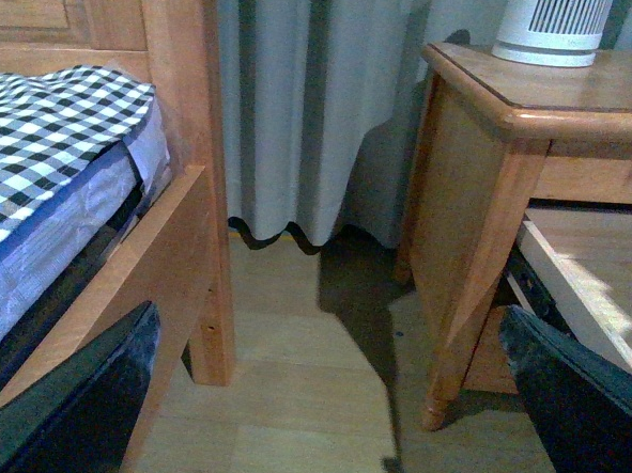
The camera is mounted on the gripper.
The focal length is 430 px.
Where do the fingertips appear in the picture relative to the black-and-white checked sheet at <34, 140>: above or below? Below.
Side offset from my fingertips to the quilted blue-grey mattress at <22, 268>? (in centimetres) 15.9 centimetres left.
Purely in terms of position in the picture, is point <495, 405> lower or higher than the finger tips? Lower.
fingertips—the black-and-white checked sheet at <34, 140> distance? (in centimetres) 27.2 centimetres.
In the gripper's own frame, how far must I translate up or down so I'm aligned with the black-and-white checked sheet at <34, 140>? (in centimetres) 2.1 centimetres down.
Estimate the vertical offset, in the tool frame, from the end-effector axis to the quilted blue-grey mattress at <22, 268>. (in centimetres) 6.8 centimetres down.
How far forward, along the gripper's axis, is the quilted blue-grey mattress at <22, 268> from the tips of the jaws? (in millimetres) 118 millimetres.
